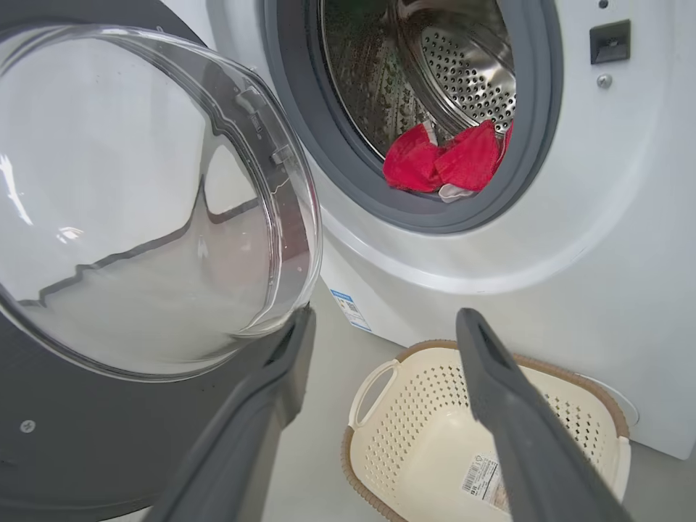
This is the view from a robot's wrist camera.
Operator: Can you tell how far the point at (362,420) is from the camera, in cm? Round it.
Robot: 47 centimetres
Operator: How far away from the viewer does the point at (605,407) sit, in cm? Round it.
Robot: 35 centimetres
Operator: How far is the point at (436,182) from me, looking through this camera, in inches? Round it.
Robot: 18 inches
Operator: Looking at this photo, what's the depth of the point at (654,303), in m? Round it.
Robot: 0.28 metres
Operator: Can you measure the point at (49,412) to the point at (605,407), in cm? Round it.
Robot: 47 centimetres
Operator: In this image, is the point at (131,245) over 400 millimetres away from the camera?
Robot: no
